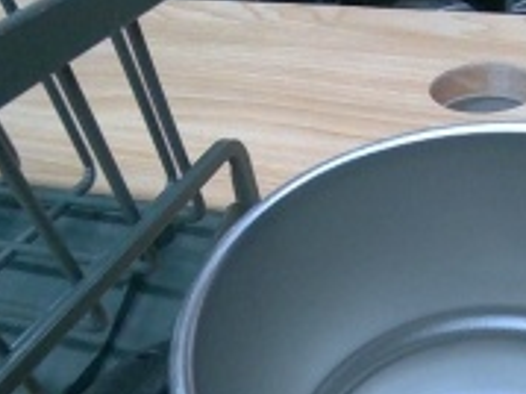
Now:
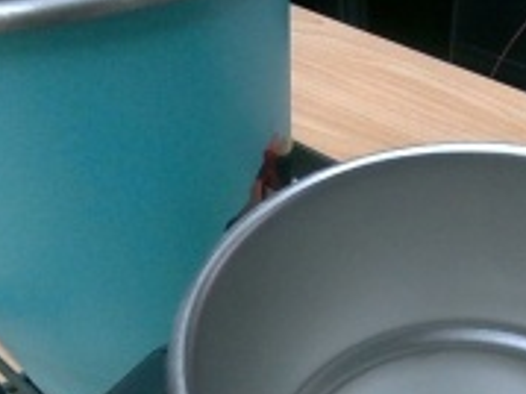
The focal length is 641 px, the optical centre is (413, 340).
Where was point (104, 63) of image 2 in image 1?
out of view
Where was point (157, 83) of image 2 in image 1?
out of view
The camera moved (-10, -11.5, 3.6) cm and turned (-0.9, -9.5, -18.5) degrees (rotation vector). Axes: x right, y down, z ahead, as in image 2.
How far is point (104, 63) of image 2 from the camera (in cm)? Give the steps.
Same point in image 1: out of view, so can't triangulate
Depth by eye ≈ 7.8 cm
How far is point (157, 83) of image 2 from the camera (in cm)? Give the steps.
Same point in image 1: out of view, so can't triangulate
Depth by eye ≈ 8.4 cm
